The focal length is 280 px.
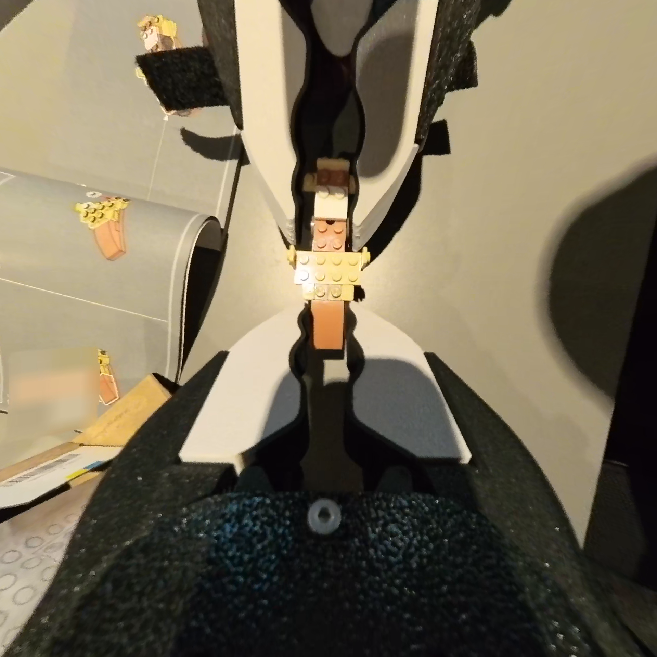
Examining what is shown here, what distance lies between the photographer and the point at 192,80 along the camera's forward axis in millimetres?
138

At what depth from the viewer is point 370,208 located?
0.13m

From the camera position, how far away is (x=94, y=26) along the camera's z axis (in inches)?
7.20

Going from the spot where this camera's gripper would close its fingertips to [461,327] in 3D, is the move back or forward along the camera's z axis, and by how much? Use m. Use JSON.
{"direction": "forward", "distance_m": 0.033}

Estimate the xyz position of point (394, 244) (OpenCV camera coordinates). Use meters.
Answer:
(0.043, -0.054, 0.178)

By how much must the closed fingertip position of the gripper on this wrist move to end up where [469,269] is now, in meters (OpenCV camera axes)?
(0.091, -0.027, 0.033)

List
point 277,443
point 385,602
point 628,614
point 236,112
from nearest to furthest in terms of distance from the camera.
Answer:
point 385,602 < point 277,443 < point 236,112 < point 628,614

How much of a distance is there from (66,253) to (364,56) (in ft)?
0.56

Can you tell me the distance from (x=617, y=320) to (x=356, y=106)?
0.21m

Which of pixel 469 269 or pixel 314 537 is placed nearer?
pixel 314 537

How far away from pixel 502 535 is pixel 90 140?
0.28 metres

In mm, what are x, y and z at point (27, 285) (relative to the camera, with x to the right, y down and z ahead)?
(-166, -24, 152)

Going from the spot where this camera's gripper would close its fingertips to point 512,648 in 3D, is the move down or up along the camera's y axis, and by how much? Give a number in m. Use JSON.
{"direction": "down", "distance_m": 0.053}

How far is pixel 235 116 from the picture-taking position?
11.5 centimetres

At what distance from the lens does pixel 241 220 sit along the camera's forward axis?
0.18m

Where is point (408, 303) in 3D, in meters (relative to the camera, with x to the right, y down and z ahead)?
(0.051, -0.016, 0.178)

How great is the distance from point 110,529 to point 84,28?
0.976 ft

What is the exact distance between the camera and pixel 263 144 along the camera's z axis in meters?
0.12

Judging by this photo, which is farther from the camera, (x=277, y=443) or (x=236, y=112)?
(x=236, y=112)

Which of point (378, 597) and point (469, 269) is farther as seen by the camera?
point (469, 269)

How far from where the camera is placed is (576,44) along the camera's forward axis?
0.567 feet

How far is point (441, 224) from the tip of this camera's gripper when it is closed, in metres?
0.10

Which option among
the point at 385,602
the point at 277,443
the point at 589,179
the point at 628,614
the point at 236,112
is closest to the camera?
the point at 385,602

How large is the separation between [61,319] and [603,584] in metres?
0.48

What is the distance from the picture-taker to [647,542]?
0.769 feet

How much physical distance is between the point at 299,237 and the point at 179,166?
0.337 ft

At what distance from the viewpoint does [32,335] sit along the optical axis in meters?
0.17
